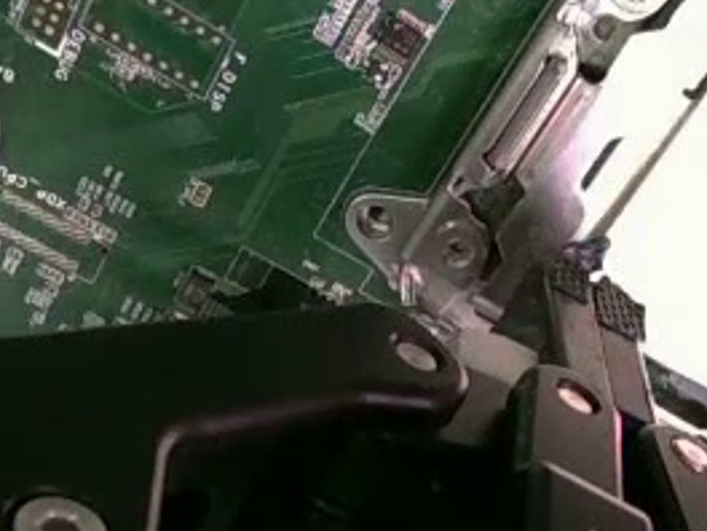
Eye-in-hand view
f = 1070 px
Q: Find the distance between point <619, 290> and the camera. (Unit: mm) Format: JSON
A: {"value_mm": 155}
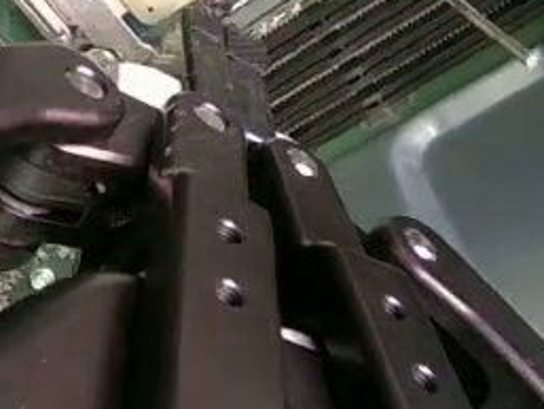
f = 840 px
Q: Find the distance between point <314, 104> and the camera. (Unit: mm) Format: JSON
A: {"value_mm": 237}
